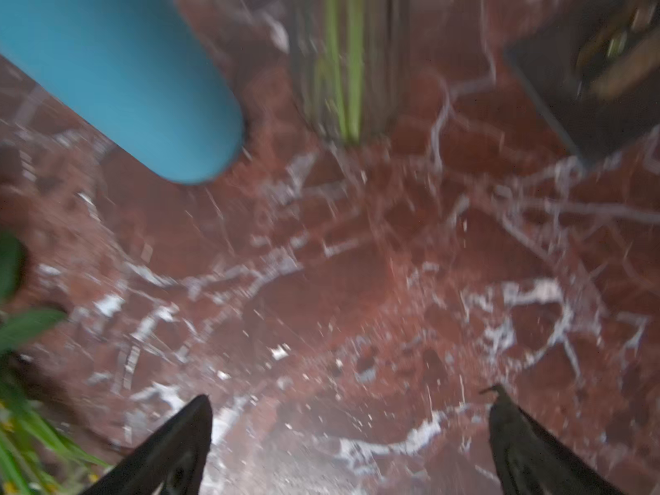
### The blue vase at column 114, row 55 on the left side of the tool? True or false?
True.

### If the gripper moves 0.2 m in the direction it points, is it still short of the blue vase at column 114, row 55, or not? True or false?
False.

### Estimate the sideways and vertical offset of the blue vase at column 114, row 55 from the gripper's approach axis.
0.123 m left and 0.107 m up.

